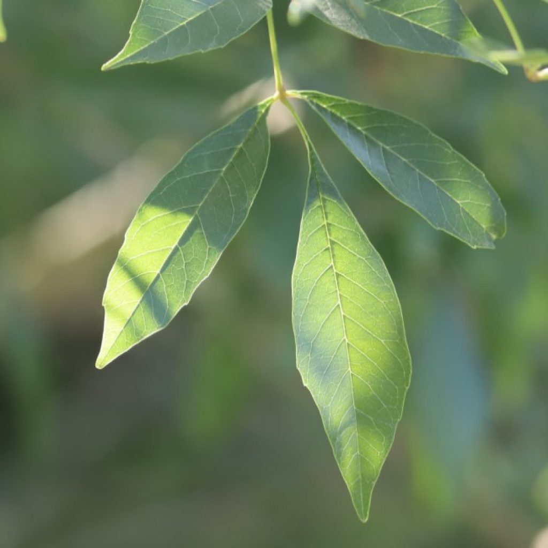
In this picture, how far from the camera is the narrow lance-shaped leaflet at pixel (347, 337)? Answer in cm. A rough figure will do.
29 cm
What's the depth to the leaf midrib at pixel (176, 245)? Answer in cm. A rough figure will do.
29 cm
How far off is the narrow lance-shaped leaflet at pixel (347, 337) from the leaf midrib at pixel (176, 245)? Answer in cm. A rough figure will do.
4 cm
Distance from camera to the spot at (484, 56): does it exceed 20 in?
No
